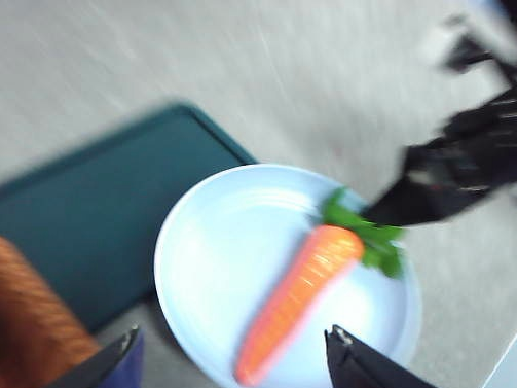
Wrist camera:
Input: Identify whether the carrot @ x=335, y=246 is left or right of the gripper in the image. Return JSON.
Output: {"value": "right"}
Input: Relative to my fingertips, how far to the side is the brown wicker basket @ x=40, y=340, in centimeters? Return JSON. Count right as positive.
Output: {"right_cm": -12.8}
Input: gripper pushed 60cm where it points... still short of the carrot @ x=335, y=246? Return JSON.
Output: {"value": false}
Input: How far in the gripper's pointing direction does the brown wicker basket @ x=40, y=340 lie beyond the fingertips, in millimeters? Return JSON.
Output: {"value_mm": 151}
